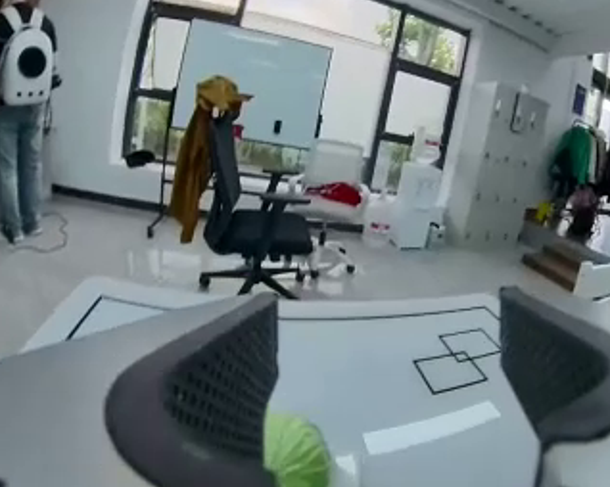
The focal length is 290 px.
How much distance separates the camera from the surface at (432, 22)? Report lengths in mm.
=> 2331 millimetres
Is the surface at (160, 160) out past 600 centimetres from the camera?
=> no
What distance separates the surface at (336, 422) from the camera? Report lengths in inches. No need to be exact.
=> 14 inches
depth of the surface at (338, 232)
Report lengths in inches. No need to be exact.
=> 117 inches
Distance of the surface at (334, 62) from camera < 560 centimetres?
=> yes
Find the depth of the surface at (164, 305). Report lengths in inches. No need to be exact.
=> 20 inches
